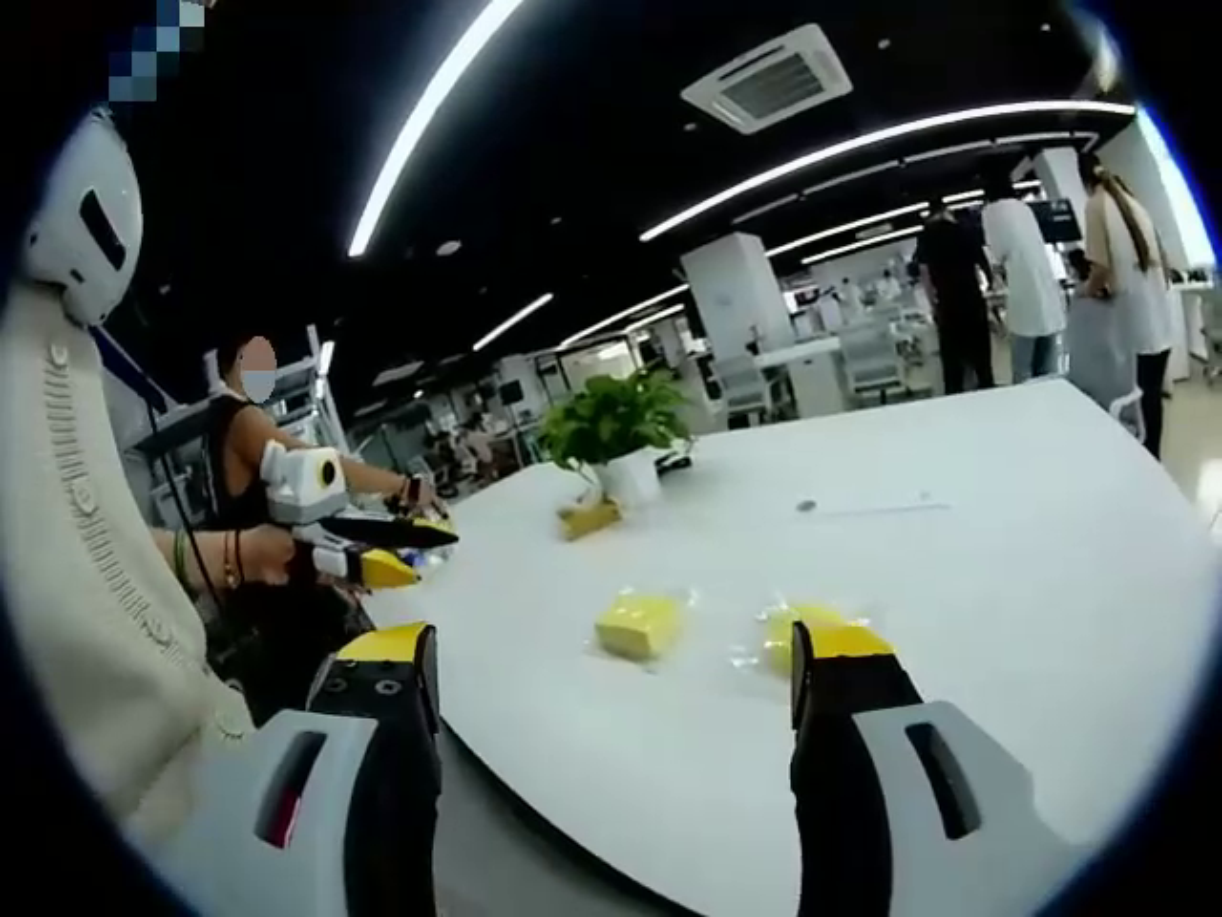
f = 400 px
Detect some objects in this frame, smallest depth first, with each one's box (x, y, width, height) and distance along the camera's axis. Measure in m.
- yellow wrapped package: [596, 592, 84, 69]; 0.432 m
- green potted plant: [542, 371, 147, 133]; 0.858 m
- office chair: [838, 321, 71, 84]; 2.688 m
- office chair: [714, 355, 59, 73]; 3.609 m

